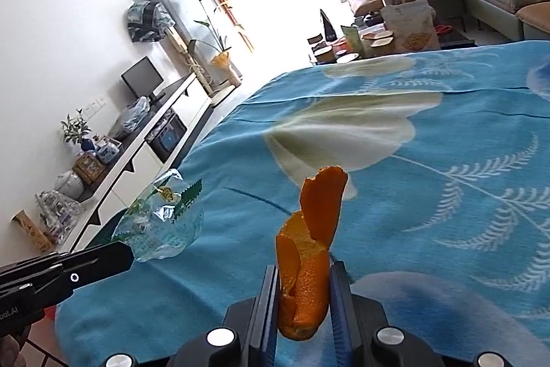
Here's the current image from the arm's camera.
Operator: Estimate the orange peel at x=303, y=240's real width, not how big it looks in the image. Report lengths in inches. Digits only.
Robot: 0.9
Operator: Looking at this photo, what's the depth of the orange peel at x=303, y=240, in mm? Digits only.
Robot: 139
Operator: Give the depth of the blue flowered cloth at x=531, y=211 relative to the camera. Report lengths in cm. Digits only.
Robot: 14.9
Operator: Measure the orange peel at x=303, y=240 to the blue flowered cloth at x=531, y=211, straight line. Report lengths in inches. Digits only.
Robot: 4.9
